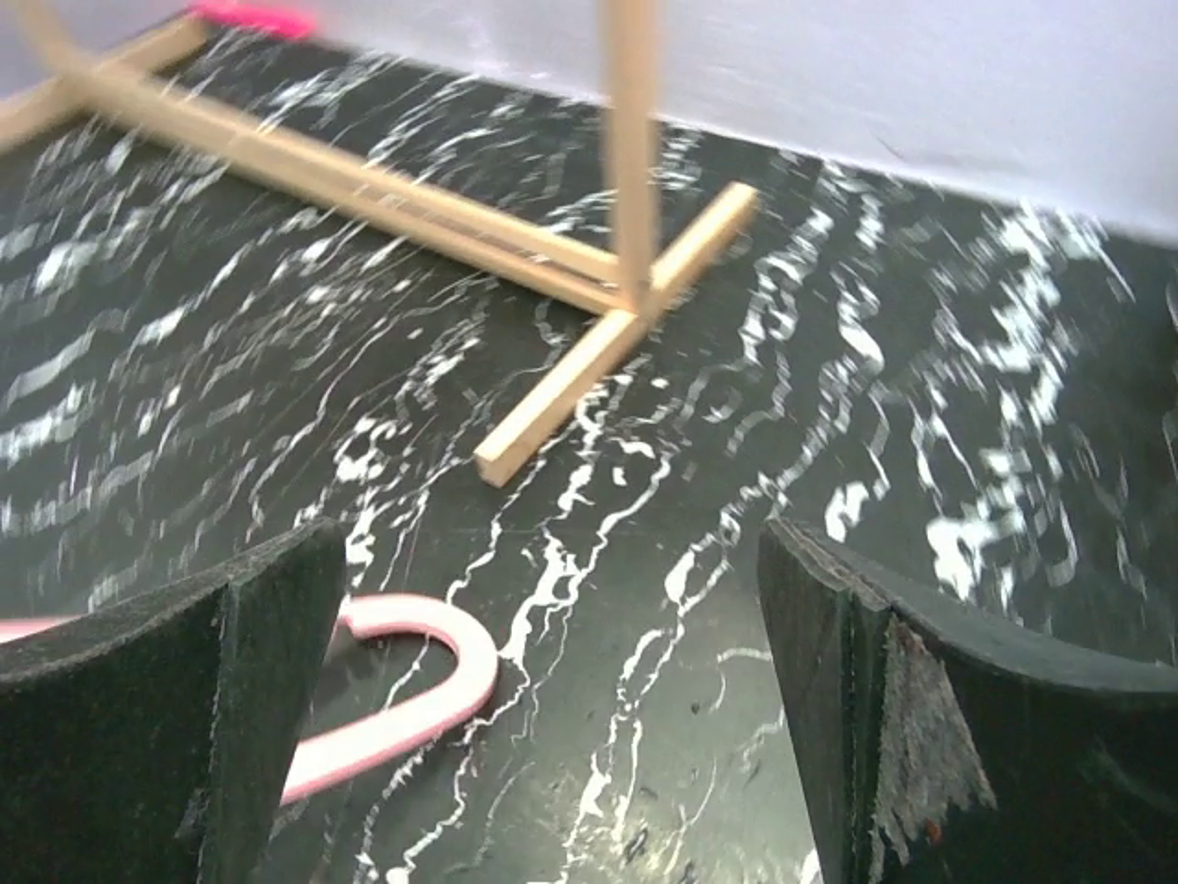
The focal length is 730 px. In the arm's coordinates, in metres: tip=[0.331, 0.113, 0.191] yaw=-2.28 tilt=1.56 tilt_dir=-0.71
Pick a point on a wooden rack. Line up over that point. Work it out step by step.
Wooden rack: at (628, 286)
Going straight down, the gripper lands at: (573, 772)
Error right in the picture ≈ 0.033 m
Error up in the picture ≈ 0.240 m
Picture right, in the arm's axes = (cos(yaw), sin(yaw)) = (cos(-2.28), sin(-2.28)) = (-0.651, -0.759)
Picture up, in the arm's axes = (-sin(yaw), cos(yaw)) = (0.759, -0.651)
Move = error right × picture right + error up × picture up = 0.033 × (-0.651, -0.759) + 0.240 × (0.759, -0.651) = (0.161, -0.181) m
Target = tip + move = (0.331, 0.113) + (0.161, -0.181) = (0.492, -0.068) m
Length of the move = √(0.161² + (-0.181)²) = 0.242 m
Lined up before the move (within 0.02 m)? 0.242 ≥ 0.02, so no
